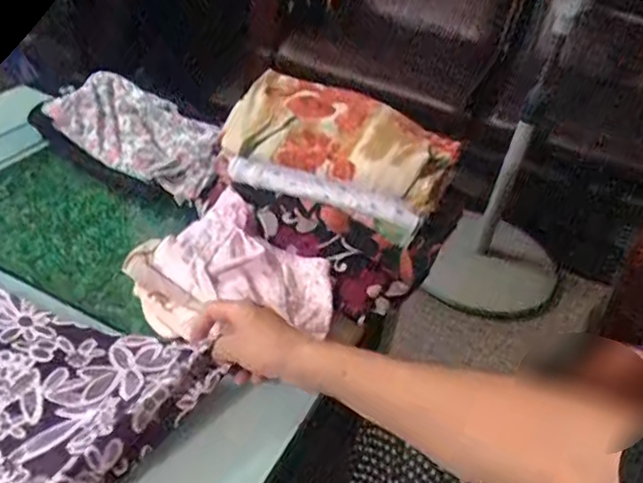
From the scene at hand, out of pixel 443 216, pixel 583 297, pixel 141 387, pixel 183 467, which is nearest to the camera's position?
pixel 141 387

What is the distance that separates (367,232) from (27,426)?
1.237 ft

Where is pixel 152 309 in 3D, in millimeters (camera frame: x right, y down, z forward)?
(-179, 72, 630)

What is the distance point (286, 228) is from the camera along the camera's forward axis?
2.317 ft

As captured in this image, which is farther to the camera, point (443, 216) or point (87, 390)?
point (443, 216)

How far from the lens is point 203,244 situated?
664mm

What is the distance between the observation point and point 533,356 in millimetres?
1387

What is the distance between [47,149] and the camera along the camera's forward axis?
87.7 centimetres

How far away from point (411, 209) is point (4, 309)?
0.431m

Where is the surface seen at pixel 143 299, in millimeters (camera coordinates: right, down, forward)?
(-191, 62, 637)

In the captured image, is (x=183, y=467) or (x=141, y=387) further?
(x=183, y=467)

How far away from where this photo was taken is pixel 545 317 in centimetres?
133.3

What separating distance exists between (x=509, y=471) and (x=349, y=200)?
345 mm

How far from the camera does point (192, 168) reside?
0.822 m

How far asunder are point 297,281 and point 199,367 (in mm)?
167

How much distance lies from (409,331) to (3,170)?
85.3 centimetres

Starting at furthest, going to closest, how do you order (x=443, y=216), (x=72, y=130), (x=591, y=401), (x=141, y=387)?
(x=72, y=130), (x=443, y=216), (x=141, y=387), (x=591, y=401)

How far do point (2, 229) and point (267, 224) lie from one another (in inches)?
13.23

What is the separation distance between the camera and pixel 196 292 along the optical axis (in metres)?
0.610

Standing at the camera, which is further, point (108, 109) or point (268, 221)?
point (108, 109)

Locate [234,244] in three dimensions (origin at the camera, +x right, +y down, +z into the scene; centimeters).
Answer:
(-9.8, 0.3, 67.2)

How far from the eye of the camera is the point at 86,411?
0.507 meters

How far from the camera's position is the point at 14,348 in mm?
571
